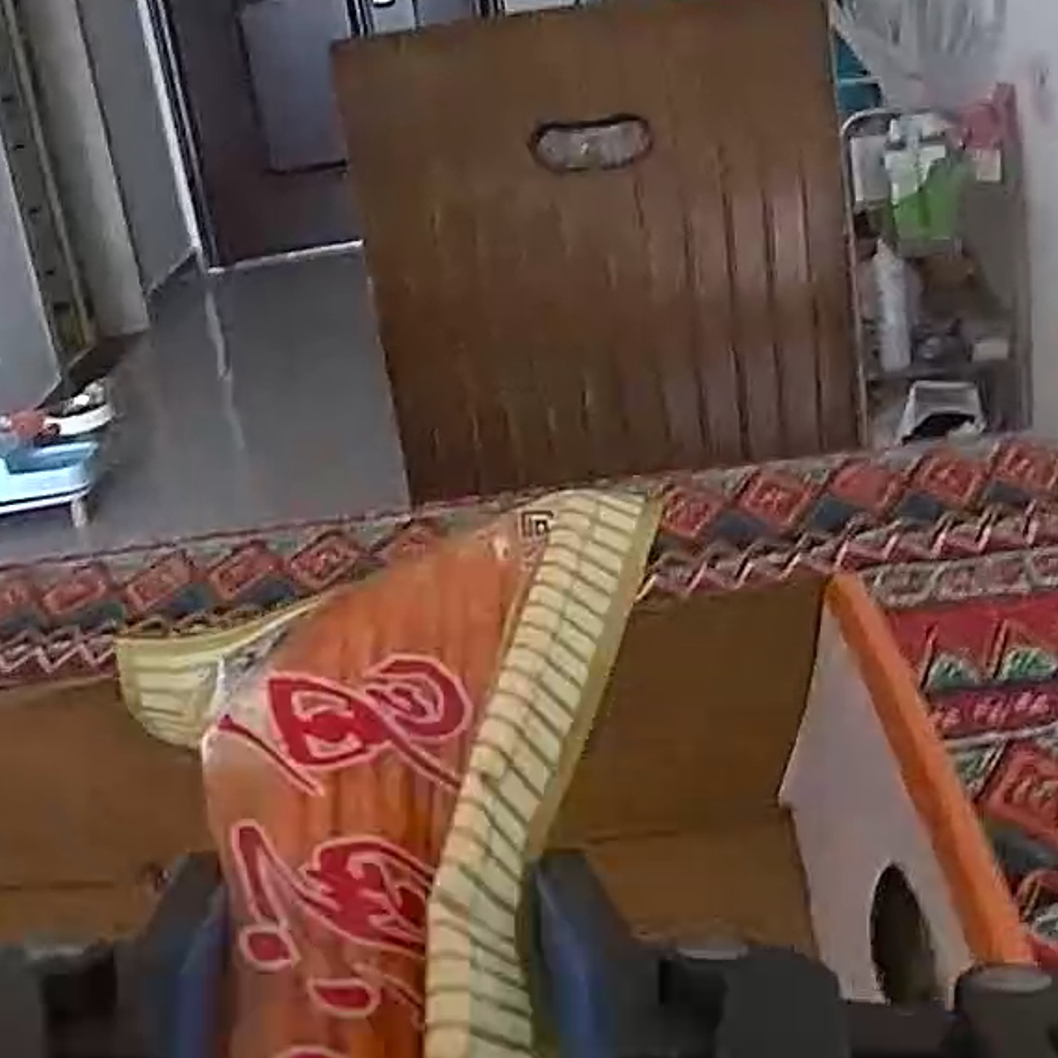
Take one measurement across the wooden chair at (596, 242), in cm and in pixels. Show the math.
Real span ≈ 37.9 cm
Endpoints: (368, 271), (847, 212)
Apparent span = √((847 − 368)² + (271 − 212)²) = 483 px
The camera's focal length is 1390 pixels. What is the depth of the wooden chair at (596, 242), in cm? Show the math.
Distance from the camera = focal length × real span ÷ apparent span = 1390 × 37.9 ÷ 483 = 109.1 cm
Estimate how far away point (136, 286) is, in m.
3.78
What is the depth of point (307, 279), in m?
4.33
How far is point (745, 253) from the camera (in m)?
1.02
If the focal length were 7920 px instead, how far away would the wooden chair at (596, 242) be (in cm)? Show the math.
Distance from the camera = focal length × real span ÷ apparent span = 7920 × 37.9 ÷ 483 = 621.5 cm
